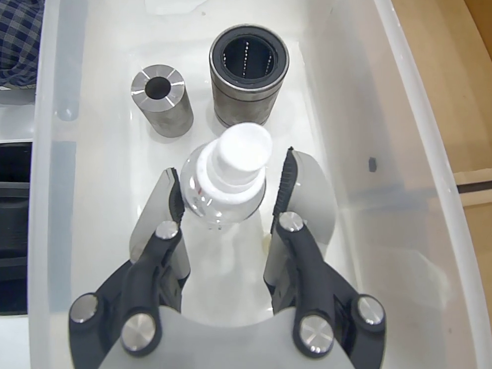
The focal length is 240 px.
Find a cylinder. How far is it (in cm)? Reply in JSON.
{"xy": [159, 91], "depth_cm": 17.2}
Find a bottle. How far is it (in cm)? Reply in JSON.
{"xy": [236, 158], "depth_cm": 8.3}
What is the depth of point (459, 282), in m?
0.099
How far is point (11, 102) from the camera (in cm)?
44.8
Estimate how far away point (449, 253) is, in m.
0.104
